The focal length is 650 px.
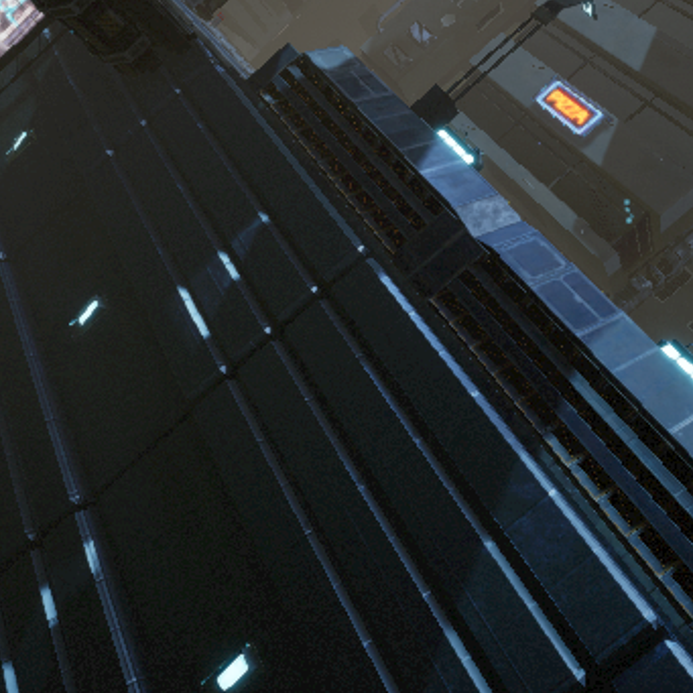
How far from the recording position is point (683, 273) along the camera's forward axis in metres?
19.5

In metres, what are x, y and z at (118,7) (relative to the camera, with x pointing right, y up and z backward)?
(-4.47, 6.75, -12.53)

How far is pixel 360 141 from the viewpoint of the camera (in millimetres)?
10941

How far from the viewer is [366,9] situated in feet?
123

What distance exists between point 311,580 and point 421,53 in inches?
867

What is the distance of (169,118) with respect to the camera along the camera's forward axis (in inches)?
499

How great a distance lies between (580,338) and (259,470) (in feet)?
15.6

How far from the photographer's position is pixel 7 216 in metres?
14.5

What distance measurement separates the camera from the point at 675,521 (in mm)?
7448

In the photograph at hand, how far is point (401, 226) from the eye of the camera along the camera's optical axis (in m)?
10.0

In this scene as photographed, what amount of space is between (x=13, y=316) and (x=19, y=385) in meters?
1.54

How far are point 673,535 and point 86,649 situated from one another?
7979 mm

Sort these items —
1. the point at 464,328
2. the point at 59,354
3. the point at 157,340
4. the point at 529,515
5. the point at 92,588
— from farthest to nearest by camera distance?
the point at 59,354
the point at 157,340
the point at 92,588
the point at 464,328
the point at 529,515

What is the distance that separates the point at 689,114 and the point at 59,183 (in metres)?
17.0

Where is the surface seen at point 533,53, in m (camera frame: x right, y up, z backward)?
(6.46, 10.09, -20.98)

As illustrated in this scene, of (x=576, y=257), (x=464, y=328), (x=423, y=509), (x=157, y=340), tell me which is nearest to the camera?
(x=423, y=509)

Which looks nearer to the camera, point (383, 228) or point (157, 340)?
point (383, 228)

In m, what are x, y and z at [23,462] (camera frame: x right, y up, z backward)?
(-5.36, -1.86, -11.60)

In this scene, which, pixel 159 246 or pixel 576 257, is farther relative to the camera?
pixel 576 257

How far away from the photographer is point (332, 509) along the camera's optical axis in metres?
8.74

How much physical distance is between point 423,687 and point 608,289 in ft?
49.9

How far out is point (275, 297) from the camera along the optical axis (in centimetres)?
1018

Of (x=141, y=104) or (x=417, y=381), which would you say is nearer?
(x=417, y=381)
